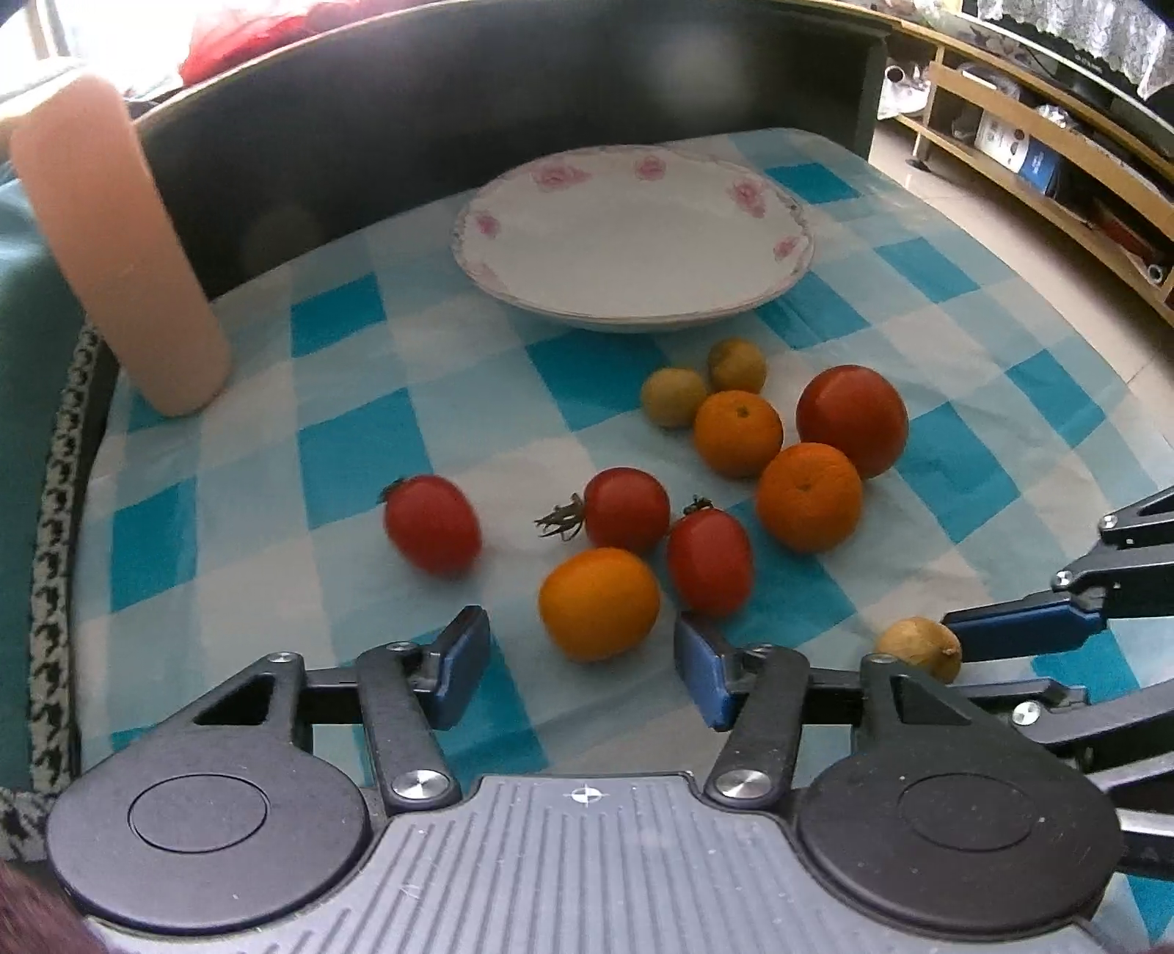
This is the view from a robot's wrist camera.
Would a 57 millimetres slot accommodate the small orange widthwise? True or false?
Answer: true
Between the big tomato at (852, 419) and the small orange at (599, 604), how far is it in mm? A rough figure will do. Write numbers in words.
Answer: one hundred eight millimetres
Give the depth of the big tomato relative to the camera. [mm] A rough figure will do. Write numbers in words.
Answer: one hundred seventy-three millimetres
